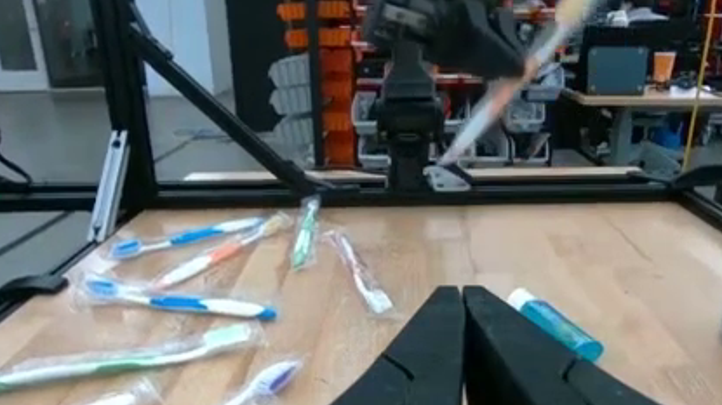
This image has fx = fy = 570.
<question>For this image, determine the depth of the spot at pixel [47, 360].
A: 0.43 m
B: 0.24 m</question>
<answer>A</answer>
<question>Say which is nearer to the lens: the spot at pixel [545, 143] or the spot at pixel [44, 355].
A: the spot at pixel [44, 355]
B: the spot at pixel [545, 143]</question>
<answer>A</answer>
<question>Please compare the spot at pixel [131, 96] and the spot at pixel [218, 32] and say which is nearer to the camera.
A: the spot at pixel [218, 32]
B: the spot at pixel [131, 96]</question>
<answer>B</answer>
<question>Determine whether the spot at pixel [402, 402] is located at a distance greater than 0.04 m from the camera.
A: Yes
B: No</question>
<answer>A</answer>
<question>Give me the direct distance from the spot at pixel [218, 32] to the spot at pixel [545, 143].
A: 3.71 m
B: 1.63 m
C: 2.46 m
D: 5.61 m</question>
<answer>A</answer>
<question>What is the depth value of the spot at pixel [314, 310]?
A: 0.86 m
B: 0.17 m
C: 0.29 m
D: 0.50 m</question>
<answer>D</answer>
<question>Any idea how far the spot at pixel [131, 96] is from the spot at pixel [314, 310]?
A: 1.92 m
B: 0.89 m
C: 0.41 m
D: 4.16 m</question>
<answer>C</answer>
